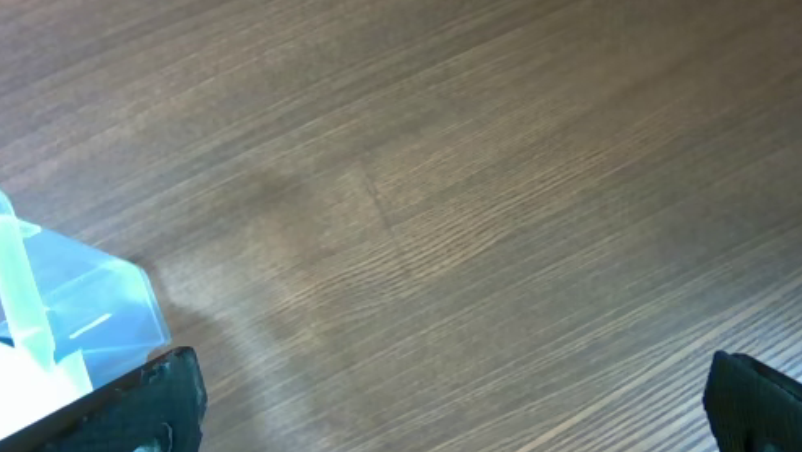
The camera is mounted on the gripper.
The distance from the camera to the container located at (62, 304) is 27 centimetres.
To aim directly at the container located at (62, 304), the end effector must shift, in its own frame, down.
